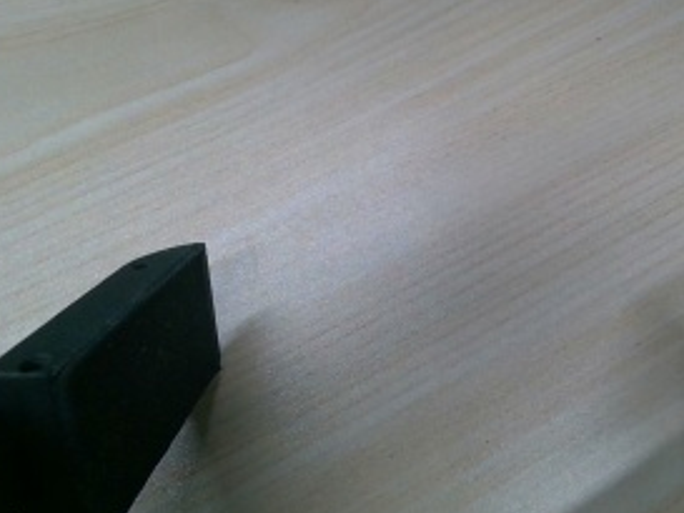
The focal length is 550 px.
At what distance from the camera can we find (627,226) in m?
0.13

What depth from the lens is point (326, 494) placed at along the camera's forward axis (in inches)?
4.47

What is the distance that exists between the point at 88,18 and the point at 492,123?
0.14 m

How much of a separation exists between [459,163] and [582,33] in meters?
0.07

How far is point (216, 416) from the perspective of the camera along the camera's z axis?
124 millimetres

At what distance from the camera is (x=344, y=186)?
148 mm

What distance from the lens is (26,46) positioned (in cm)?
18.5

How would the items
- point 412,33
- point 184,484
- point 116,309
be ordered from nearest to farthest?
point 116,309 → point 184,484 → point 412,33

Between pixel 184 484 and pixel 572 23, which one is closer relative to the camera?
pixel 184 484

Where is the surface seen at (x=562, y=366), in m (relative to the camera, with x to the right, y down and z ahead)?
(0.050, 0.025, 0.119)

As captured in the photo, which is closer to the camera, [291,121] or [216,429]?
[216,429]

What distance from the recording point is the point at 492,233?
137mm

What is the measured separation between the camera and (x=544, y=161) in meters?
0.14

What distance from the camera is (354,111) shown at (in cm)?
15.9

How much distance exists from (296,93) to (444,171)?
52 millimetres

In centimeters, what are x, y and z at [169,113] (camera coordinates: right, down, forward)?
(-5.0, -4.2, 16.6)

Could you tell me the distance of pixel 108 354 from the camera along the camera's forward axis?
71 mm

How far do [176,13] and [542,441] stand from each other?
6.75 inches

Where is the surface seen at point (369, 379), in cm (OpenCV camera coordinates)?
(0.7, 2.8, 12.3)

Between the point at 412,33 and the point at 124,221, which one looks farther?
the point at 412,33

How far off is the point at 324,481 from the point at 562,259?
0.08 m

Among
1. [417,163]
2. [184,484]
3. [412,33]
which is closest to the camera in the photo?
[184,484]

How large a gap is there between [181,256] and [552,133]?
10.9cm
